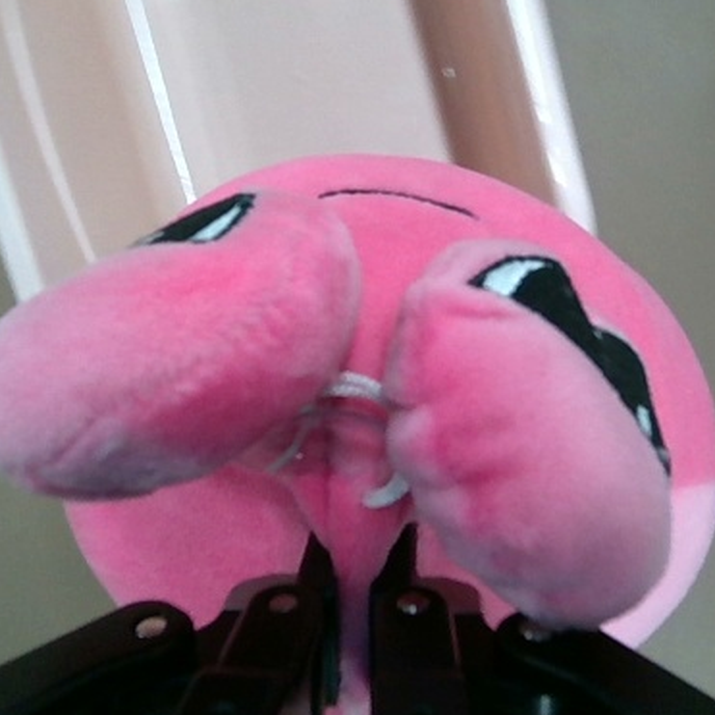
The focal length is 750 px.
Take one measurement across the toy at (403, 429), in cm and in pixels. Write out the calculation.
Physical size: about 13.1 cm
Opposite edges: (115, 599), (647, 286)
Size in the image = sqrt((647 - 115)^2 + (599 - 286)^2) = 617 px
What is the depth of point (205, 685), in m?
0.093
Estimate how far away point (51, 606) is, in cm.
46.9
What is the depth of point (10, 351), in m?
0.106
